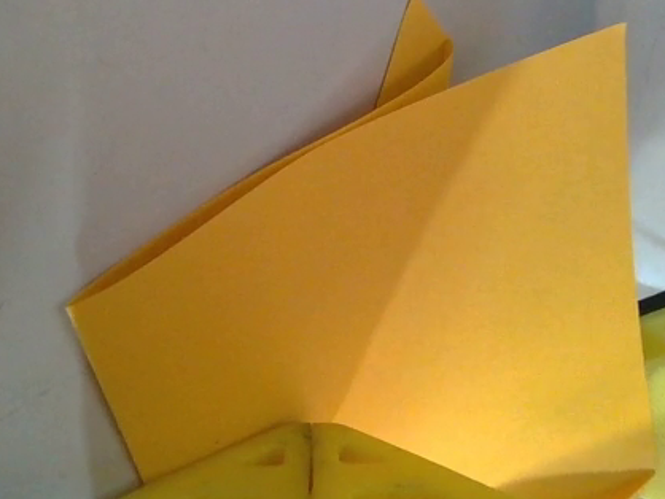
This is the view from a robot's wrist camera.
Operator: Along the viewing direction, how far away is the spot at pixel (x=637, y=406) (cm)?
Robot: About 13.4 cm.
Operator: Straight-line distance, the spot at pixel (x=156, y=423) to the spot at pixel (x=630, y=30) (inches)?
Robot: About 8.2 in.
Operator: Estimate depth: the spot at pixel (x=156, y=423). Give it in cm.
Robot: About 7.3 cm.
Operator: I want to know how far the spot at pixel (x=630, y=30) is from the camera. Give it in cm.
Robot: About 21.3 cm.
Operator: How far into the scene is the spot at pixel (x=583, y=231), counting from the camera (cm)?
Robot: About 11.5 cm.
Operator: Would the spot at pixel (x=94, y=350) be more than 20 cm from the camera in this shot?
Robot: No.
